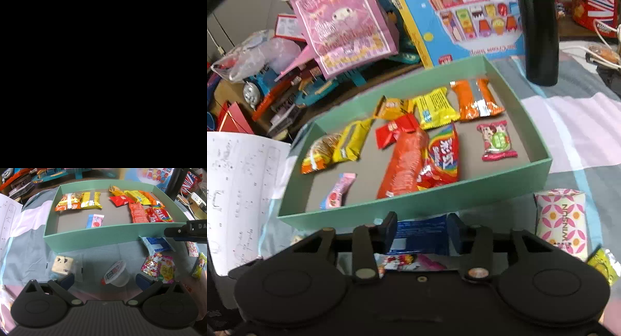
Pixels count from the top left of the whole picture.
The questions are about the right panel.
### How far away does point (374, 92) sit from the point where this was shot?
approximately 33.3 cm

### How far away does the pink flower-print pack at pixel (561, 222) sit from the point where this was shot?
approximately 14.1 cm

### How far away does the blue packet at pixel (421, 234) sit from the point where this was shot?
approximately 18.7 cm

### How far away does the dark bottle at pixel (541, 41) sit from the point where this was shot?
approximately 20.1 cm

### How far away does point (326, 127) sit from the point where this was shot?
approximately 38.9 cm

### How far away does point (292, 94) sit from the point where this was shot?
approximately 62.9 cm

